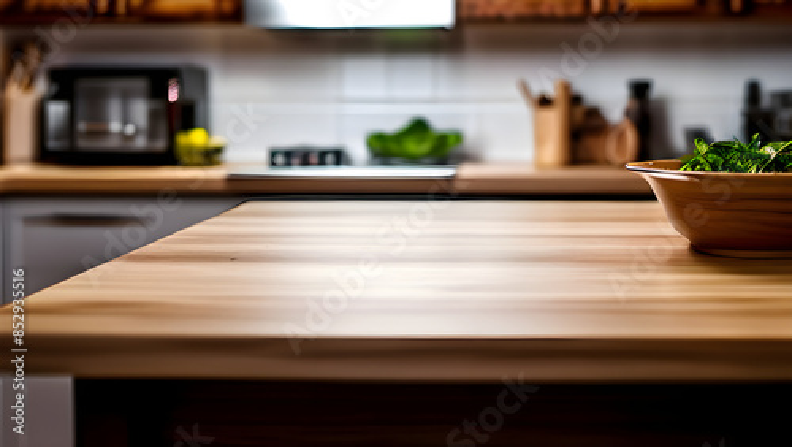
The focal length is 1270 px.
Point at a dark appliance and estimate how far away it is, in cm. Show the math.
Position in the image: (121, 113)
Endpoints: (41, 126), (206, 100)
Size in pixels = sqrt((206 - 41)**2 + (126 - 100)**2) = 167 px
Physical size ~ 47.3 cm
Distance = focal length * physical size / size in pixels = 1270 * 47.3 / 167 = 359.7 cm
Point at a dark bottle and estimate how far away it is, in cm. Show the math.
Position in the image: (640, 114)
Endpoints: (637, 81), (645, 159)
Size in pixels = sqrt((645 - 637)**2 + (159 - 81)**2) = 78 px
Physical size ~ 23.0 cm
Distance = focal length * physical size / size in pixels = 1270 * 23.0 / 78 = 374.5 cm
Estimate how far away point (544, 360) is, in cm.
183.7
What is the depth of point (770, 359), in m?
1.84
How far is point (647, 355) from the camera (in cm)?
183.6
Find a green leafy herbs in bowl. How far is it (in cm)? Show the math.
Position in the image: (414, 141)
Endpoints: (368, 145), (461, 140)
Size in pixels = sqrt((461 - 368)**2 + (145 - 140)**2) = 93 px
Physical size ~ 27.7 cm
Distance = focal length * physical size / size in pixels = 1270 * 27.7 / 93 = 378.3 cm
